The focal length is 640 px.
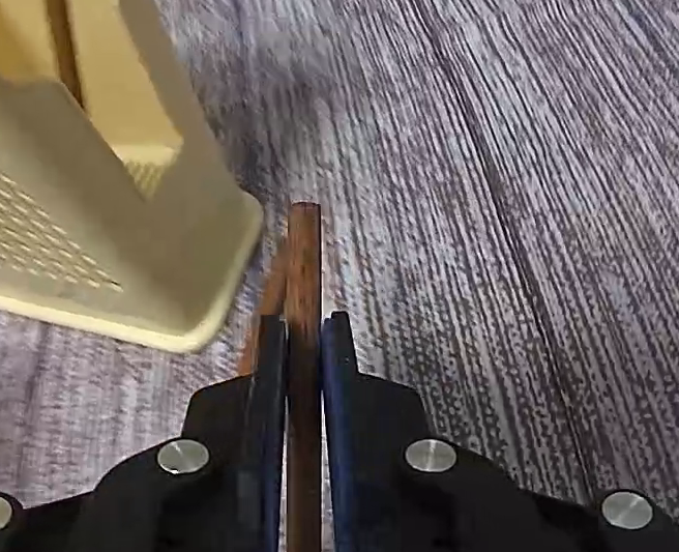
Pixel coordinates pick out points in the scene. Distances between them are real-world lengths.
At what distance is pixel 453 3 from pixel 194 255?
15.7 centimetres

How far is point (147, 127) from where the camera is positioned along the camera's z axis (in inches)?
6.52

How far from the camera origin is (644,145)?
0.628ft

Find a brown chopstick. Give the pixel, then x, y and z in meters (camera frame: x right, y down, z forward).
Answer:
[304, 260], at (-0.008, -0.003, 0.141)

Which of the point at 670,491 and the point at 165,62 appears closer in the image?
the point at 670,491

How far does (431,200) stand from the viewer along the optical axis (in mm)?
203

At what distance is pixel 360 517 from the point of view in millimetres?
72

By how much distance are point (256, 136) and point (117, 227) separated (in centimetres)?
10.1

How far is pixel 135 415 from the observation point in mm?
189

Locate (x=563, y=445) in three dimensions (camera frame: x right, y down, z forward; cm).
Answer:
(5.7, 4.5, 15.3)

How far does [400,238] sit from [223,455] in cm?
12.9

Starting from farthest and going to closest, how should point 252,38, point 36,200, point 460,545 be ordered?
point 252,38 > point 36,200 > point 460,545

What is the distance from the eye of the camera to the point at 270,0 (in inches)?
11.48

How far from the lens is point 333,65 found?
252mm

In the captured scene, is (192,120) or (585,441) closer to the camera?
(585,441)

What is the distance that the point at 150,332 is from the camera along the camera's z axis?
19.9 centimetres

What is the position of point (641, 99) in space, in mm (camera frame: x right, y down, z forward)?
(108, -58, 202)

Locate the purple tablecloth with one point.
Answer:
(661, 125)

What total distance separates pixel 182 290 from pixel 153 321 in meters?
0.016
